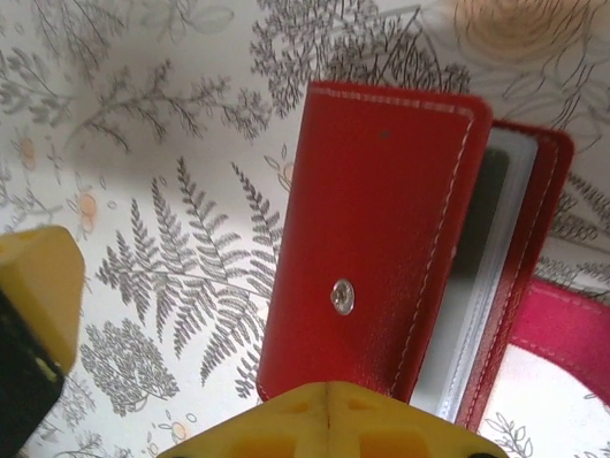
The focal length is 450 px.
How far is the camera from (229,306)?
0.19 metres

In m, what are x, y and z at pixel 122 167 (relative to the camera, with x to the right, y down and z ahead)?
(-0.085, -0.029, 0.214)

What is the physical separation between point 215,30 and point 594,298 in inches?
6.21

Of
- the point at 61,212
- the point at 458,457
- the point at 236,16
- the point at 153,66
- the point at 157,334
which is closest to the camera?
the point at 458,457

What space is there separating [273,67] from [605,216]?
11.6 cm

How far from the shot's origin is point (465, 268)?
0.12 m

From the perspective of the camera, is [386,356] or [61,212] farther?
[61,212]

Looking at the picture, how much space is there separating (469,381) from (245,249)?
9.6cm

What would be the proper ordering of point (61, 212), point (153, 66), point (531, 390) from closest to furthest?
point (531, 390), point (153, 66), point (61, 212)

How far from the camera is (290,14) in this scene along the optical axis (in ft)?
0.51

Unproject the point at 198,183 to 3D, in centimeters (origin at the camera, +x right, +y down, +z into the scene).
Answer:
(-4.4, -1.9, 19.0)

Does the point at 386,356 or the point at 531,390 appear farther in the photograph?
the point at 531,390

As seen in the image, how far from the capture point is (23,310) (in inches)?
4.04

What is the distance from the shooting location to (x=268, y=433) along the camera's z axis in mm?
70

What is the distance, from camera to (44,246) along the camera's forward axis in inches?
4.61

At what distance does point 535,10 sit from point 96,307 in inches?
9.27

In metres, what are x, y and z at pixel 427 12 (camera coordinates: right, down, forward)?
(0.036, -0.064, 0.131)

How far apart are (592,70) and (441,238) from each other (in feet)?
0.21

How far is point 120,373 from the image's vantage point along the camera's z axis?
239 mm

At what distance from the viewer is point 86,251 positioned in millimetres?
239

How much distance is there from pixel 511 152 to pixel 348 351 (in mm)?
67

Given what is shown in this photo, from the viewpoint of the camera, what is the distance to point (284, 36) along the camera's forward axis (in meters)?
0.16

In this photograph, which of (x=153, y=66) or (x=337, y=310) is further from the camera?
(x=153, y=66)
